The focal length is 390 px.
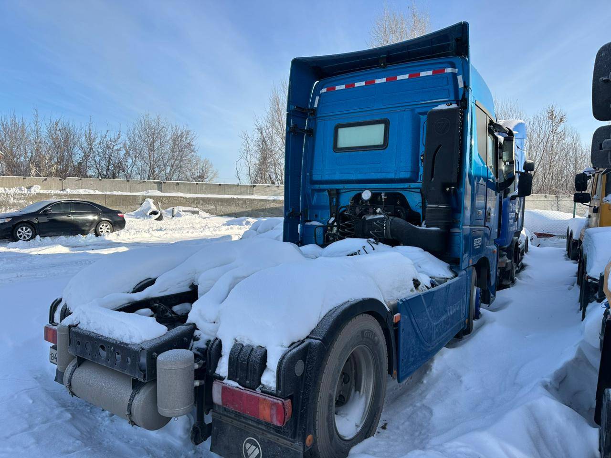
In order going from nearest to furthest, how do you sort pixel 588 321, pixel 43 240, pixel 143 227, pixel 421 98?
1. pixel 588 321
2. pixel 421 98
3. pixel 43 240
4. pixel 143 227

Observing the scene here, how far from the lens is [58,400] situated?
2.88m

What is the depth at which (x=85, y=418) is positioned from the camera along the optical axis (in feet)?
8.88

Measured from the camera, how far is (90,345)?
221 cm

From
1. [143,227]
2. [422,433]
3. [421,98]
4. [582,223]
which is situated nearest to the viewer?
[422,433]

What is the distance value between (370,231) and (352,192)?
0.77m

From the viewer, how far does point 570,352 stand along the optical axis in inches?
130

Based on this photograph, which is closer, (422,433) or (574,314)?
(422,433)

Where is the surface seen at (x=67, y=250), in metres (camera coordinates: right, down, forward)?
(-6.40, 0.57, 10.37)

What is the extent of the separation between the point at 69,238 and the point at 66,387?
37.9 feet

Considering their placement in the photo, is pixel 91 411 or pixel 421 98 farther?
pixel 421 98

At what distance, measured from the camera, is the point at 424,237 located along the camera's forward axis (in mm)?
3842

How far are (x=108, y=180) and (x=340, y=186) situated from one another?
22.3 m

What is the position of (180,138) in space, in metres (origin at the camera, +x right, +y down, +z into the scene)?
(-11.60, -8.40, 35.78)

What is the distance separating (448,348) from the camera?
3.94m

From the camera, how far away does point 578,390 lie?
2975 millimetres

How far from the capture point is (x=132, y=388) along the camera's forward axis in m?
2.07

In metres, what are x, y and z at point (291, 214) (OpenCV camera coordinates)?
(-0.18, -0.19, 5.10)

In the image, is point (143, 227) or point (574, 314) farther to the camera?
point (143, 227)

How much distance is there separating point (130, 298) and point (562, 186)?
1647 inches

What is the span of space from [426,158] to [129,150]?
34.9 m

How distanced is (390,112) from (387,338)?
9.39 ft

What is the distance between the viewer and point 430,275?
3.53m
